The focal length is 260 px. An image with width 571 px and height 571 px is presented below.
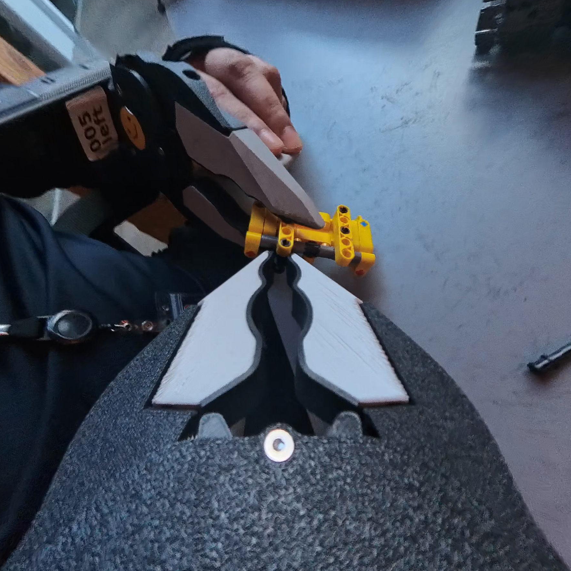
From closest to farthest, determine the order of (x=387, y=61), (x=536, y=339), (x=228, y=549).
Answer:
1. (x=228, y=549)
2. (x=536, y=339)
3. (x=387, y=61)

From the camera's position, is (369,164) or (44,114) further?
(369,164)

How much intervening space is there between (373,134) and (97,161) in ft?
0.658

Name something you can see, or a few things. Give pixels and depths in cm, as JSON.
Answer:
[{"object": "small black pin", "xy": [278, 265], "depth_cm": 13.2}, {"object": "assembly", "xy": [340, 234], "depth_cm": 14.4}, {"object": "loose black pin", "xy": [558, 353], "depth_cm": 11.9}]

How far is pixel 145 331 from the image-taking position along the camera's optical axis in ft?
0.766

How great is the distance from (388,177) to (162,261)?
10.70 inches

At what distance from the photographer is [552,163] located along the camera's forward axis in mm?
145

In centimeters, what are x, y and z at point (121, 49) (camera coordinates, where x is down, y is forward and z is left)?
(-238.4, 253.5, 165.8)

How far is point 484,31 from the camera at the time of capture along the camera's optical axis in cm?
16.3

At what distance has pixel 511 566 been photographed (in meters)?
0.040

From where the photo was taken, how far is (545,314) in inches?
5.05

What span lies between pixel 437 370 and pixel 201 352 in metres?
0.067

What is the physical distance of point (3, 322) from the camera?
0.178 metres

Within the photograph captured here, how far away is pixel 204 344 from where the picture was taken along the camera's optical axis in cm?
7.9

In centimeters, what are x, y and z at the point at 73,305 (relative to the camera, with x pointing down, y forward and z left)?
(1.7, 20.9, 17.3)

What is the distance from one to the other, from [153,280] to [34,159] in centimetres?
15.4

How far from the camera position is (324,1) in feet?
0.885

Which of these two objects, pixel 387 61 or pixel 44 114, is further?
pixel 387 61
